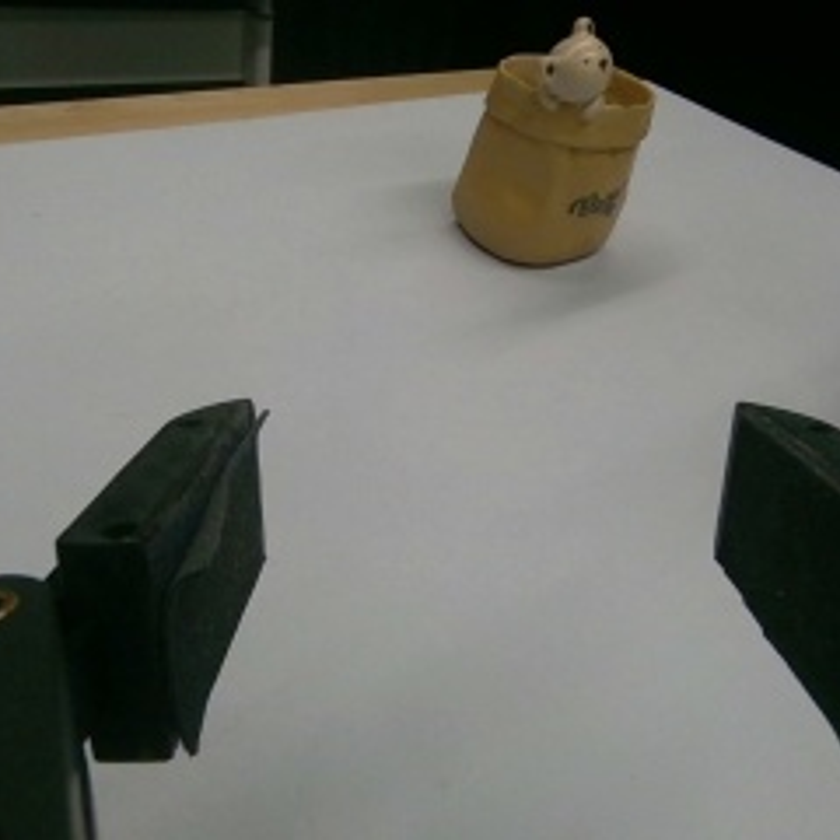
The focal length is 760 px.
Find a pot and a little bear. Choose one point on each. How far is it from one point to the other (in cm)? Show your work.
Pot: pixel (554, 162), depth ≈ 33.3 cm
Little bear: pixel (579, 68), depth ≈ 30.2 cm
Offset in the image plane ≈ 2.8 cm
Depth offset = 33.3 − 30.2 = 3.1 cm
Total distance = √(offset in the image plane² + depth offset²) = √(2.8² + 3.1²) = 4.2 cm
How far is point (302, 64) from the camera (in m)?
1.802
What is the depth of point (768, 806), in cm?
18.4
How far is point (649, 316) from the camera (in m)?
0.355
